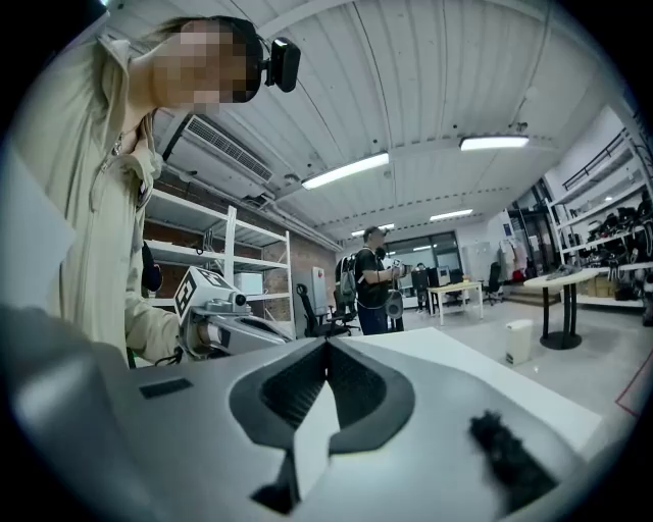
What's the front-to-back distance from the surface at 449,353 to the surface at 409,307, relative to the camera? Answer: approximately 4.12 metres
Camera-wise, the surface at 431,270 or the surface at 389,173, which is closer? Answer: the surface at 389,173
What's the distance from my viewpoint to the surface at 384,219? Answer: approximately 3.77 metres
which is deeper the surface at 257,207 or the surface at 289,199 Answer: the surface at 289,199
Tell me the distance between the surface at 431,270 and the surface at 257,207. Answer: approximately 4.04 metres
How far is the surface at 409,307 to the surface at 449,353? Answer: approximately 4.82 metres
